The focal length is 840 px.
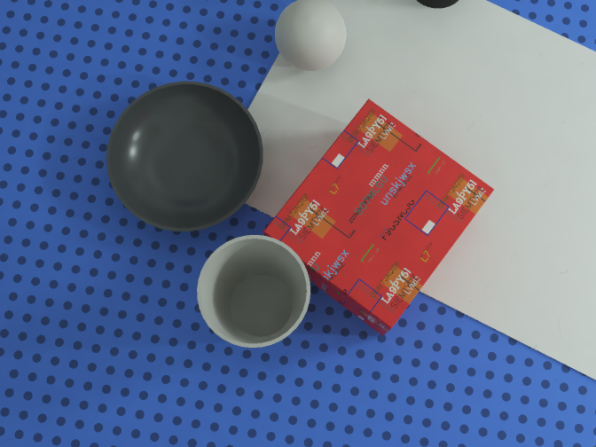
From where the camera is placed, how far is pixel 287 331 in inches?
25.61

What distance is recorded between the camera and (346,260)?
2.251ft

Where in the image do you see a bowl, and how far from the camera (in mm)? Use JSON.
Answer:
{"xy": [184, 156], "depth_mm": 789}

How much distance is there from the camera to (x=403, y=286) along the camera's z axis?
0.681 m

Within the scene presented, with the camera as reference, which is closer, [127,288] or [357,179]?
[357,179]

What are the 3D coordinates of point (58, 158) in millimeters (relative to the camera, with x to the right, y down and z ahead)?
(-227, -62, 797)

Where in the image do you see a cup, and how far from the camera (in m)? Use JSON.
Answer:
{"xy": [254, 291], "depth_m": 0.765}

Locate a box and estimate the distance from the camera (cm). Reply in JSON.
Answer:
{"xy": [378, 215], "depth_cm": 69.3}

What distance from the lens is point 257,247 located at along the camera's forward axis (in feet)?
2.262

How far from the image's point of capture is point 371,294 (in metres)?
0.680

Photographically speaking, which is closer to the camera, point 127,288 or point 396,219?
point 396,219

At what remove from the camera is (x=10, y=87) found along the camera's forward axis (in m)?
0.812

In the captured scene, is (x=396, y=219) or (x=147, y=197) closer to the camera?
(x=396, y=219)

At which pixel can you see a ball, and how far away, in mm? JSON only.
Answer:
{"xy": [310, 35], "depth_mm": 748}

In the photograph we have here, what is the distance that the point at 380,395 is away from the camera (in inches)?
29.45

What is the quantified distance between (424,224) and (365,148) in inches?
3.20

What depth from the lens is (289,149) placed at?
0.793 m

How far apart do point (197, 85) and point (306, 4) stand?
12.4 centimetres

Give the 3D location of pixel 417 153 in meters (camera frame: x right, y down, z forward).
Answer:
(0.101, -0.059, 0.704)

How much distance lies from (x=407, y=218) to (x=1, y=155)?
391mm

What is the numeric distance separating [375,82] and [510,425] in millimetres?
343
